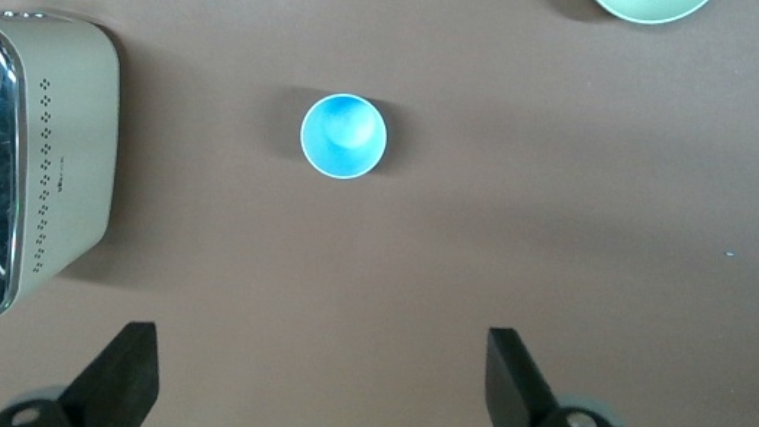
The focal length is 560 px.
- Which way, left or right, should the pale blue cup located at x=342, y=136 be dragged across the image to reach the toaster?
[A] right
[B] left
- B
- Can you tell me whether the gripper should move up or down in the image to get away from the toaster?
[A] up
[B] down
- B
